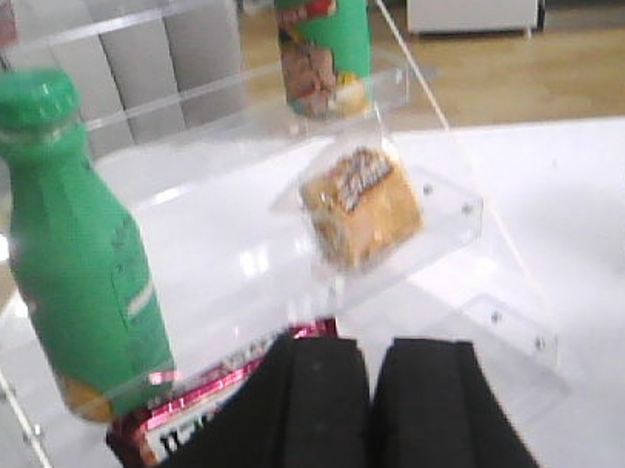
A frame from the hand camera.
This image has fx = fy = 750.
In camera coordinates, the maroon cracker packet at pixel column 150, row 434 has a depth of 39.8 centimeters.
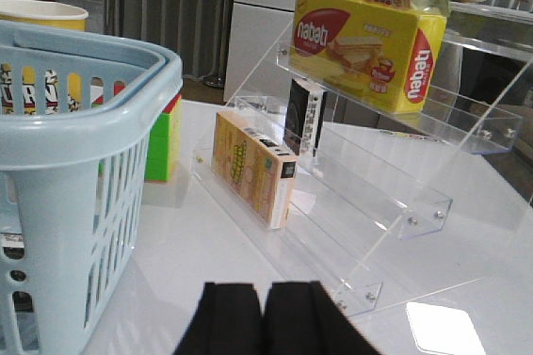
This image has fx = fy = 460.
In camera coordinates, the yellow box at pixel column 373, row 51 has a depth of 45.5 centimeters.
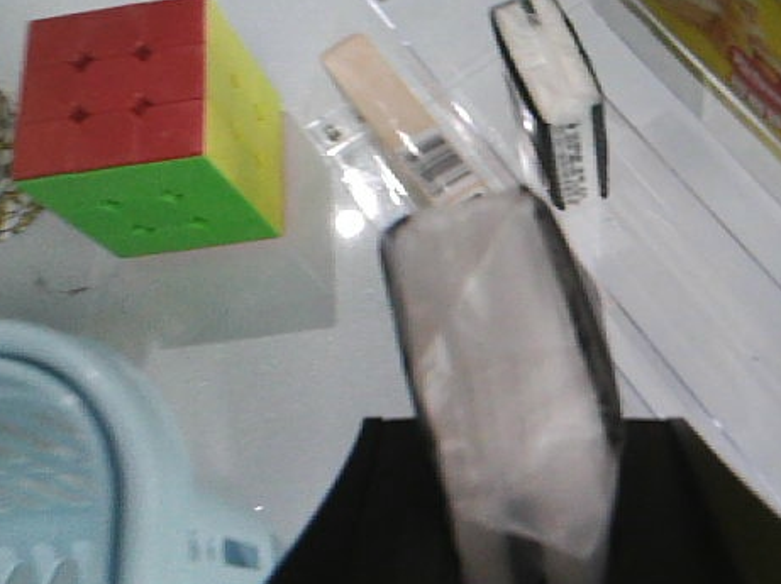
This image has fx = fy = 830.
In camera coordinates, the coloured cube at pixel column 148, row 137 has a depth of 36.4 centimeters.
